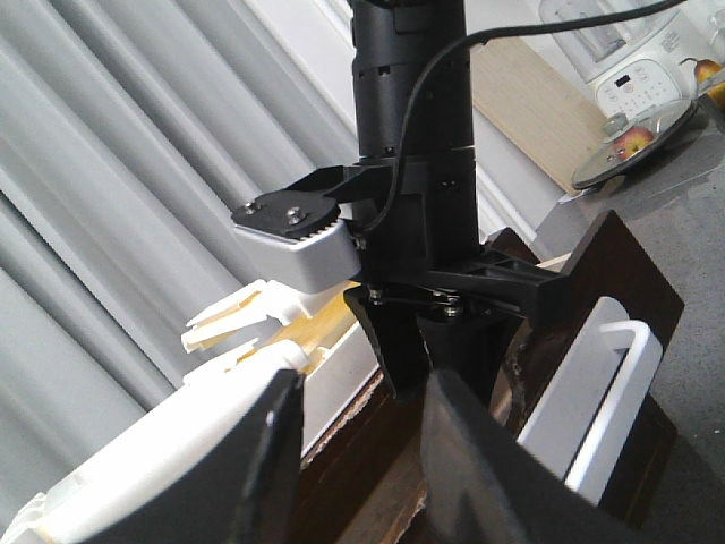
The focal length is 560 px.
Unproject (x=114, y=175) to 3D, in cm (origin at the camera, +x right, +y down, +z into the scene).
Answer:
(-34.8, -10.4, 78.9)

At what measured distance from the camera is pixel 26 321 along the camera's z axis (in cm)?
70.4

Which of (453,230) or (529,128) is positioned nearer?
(453,230)

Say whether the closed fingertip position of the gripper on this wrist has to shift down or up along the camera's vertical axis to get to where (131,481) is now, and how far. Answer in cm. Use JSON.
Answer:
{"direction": "down", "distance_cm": 7.6}

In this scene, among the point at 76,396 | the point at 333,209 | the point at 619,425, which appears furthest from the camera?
the point at 76,396

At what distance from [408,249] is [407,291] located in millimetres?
26

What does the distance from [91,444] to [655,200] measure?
84.6 cm

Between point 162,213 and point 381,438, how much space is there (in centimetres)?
59.3

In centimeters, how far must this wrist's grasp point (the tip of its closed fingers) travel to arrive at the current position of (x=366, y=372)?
22.0

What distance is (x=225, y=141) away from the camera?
37.43 inches

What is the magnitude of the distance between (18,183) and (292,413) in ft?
2.59

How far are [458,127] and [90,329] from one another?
64.9 cm

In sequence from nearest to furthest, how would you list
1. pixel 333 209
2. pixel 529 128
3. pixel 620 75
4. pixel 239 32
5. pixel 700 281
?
pixel 333 209, pixel 700 281, pixel 239 32, pixel 620 75, pixel 529 128

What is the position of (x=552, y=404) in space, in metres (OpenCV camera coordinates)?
(0.088, 0.072, 0.261)

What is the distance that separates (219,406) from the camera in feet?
0.97

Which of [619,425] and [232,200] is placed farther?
[232,200]

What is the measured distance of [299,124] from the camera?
3.380 feet

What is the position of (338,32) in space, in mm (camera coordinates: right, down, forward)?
(-49, -422, 1091)

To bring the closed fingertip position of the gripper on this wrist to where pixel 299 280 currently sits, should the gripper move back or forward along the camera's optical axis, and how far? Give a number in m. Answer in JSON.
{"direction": "forward", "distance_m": 0.096}

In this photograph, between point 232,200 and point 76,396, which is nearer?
point 76,396

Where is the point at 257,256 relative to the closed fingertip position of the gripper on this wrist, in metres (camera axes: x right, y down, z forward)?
(-0.042, -0.030, 0.108)

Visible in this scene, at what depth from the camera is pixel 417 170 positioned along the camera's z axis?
0.761 ft

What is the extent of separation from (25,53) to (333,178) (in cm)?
78.6

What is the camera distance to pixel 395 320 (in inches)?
11.52

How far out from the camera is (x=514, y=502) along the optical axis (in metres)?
0.07

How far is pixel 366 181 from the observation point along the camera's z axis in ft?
0.77

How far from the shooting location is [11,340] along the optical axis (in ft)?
2.30
